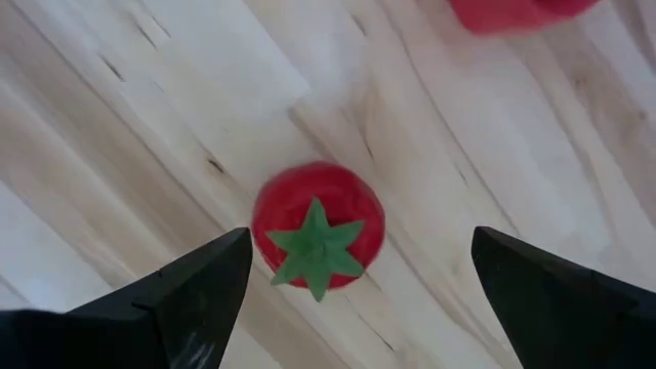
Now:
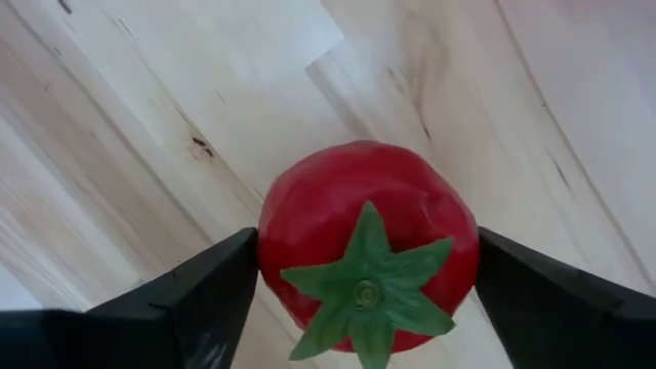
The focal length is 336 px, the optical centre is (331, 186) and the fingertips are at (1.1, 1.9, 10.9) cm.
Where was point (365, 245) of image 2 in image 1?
[314, 223]
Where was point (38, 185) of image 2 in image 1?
[100, 196]
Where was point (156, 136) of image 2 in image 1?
[181, 160]
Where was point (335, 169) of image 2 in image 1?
[298, 180]
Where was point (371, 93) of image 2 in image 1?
[329, 125]
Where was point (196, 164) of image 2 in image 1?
[210, 177]
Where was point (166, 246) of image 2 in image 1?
[189, 233]
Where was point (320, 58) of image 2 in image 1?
[293, 103]
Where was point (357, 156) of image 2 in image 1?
[312, 172]
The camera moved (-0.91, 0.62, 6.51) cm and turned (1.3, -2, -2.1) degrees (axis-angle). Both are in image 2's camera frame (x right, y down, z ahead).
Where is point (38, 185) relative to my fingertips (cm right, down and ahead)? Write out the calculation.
Match in image 1: (100, 196)
Lens distortion: small
Without the rotation = (100, 196) rotated by (-1.3, 2, 2.1) degrees = (116, 195)
Parallax in x = 116 - 38 = 78 px
Pixels from centre = 116 - 331 = -215 px
Depth = (focal length × move right - pixels from centre × move ahead) / parallax = (336 × (-0.91) - (-215) × 6.51) / 78 = (-305.76 - (-1399.65)) / 78 = 1093.89 / 78 = 14.0 cm
Right of the camera ≈ -12.5 cm
Down from the camera ≈ -0.1 cm
Offset = (right, down, depth) - fingertips = (-12.5, -0.1, 14.0) - (1.1, 1.9, 10.9) = (-13.6, -2.0, 3.1) cm
Between the fingers? no
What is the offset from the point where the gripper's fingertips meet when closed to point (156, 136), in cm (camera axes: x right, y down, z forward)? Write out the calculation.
Match in image 1: (181, 160)
Lens distortion: small
Without the rotation = (181, 160) rotated by (-1.3, 2, 2.1) degrees = (196, 163)
Parallax in x = 196 - 156 = 40 px
Pixels from centre = 196 - 331 = -135 px
Depth = (focal length × move right - pixels from centre × move ahead) / parallax = (336 × (-0.91) - (-135) × 6.51) / 40 = (-305.76 - (-878.85)) / 40 = 573.09 / 40 = 14.3 cm
Right of the camera ≈ -7.6 cm
Down from the camera ≈ -2.1 cm
Offset = (right, down, depth) - fingertips = (-7.6, -2.1, 14.3) - (1.1, 1.9, 10.9) = (-8.7, -4.0, 3.4) cm
Between the fingers? no
